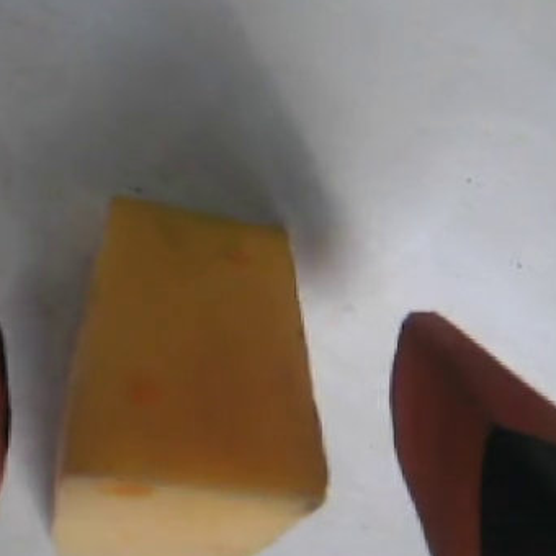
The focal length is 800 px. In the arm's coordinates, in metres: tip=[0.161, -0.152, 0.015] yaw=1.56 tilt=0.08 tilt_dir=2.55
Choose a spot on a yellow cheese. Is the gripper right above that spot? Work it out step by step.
Yellow cheese: pixel (192, 460)
Going straight down, the gripper lands at: (203, 377)
Error right in the picture ≈ -0.002 m
Error up in the picture ≈ 0.002 m
Picture right, in the arm's axes = (cos(yaw), sin(yaw)) = (cos(1.56), sin(1.56)) = (0.011, 1.000)
Picture up, in the arm's axes = (-sin(yaw), cos(yaw)) = (-1.000, 0.011)
Move = error right × picture right + error up × picture up = -0.002 × (0.011, 1.000) + 0.002 × (-1.000, 0.011) = (-0.002, -0.002) m
Goal = tip + move = (0.161, -0.152) + (-0.002, -0.002) = (0.159, -0.154) m
Distance to move = √((-0.002)² + (-0.002)²) = 0.003 m
Lined up (within 0.02 m)? 0.003 < 0.02, so yes
